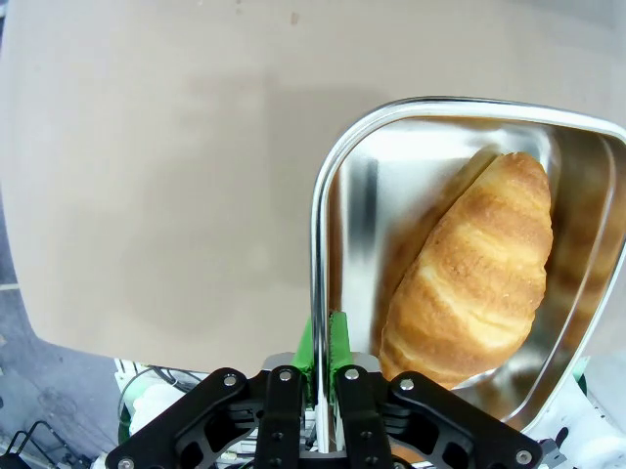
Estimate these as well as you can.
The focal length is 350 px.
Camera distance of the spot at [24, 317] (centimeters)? 141.4 cm
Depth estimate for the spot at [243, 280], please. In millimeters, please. 380 mm
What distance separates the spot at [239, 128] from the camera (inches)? 12.8 in
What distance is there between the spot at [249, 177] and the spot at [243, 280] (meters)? 0.114 m
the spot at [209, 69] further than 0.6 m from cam no
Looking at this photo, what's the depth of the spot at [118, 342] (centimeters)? 40.6 cm
